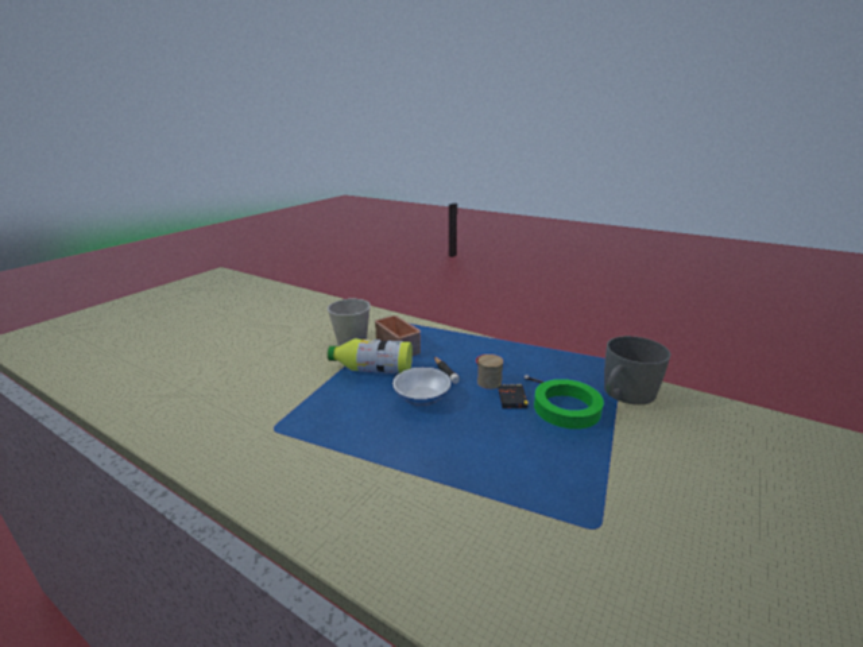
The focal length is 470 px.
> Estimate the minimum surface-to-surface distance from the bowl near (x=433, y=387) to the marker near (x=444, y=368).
0.024 m
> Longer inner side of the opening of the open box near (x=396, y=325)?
0.094 m
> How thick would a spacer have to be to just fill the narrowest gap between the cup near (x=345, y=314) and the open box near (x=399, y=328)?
0.012 m
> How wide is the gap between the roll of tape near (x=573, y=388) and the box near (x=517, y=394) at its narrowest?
0.011 m
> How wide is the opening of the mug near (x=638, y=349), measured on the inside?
0.094 m
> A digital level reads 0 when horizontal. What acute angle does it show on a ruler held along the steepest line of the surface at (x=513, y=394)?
0 deg
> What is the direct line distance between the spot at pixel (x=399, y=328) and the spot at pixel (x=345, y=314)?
0.119 m
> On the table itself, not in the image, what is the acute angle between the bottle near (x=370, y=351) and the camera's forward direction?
81 deg
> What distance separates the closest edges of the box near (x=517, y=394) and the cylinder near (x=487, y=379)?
0.007 m
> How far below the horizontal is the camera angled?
25 deg
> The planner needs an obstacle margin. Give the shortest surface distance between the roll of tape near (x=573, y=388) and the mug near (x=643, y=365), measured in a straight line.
0.011 m
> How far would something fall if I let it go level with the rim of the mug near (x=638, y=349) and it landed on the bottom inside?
0.080 m
